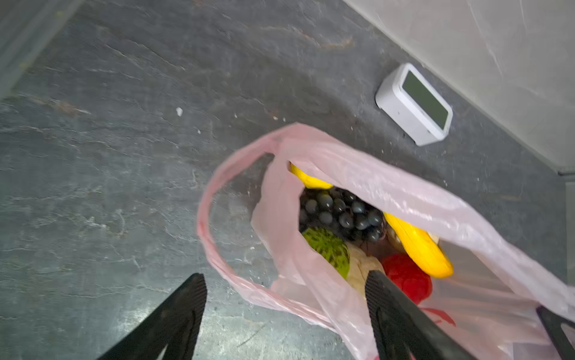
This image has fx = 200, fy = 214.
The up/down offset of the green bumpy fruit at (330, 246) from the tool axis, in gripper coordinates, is 9.5 cm down.
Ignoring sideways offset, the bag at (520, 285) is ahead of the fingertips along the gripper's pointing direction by 5.7 cm.
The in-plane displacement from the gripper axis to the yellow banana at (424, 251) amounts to 16.0 cm right and 9.5 cm down.
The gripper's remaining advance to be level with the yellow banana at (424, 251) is 10.6 cm.
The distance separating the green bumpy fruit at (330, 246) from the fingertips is 15.9 cm.
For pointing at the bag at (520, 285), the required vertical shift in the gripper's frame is down.
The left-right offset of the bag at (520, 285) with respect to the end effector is 21.5 cm right.
